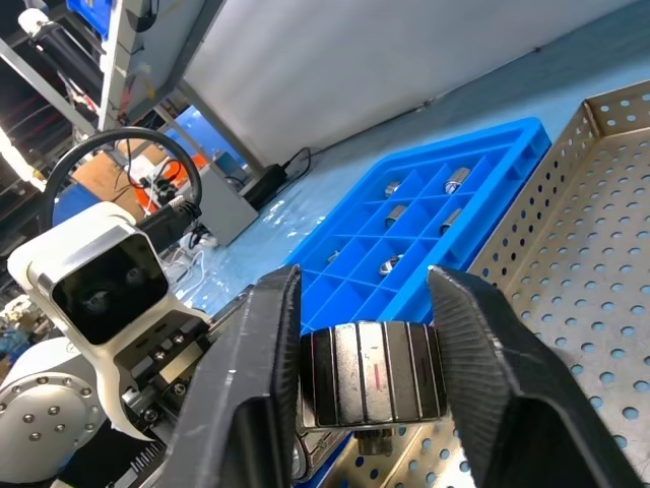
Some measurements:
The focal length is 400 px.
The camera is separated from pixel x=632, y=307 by 22.1 centimeters.
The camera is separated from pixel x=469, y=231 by 28.6 centimeters.
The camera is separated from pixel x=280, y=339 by 7.2 centimeters.
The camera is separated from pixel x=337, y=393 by 9.0 centimeters.
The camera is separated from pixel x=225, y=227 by 99.6 centimeters.
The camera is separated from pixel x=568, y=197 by 32.0 centimeters.
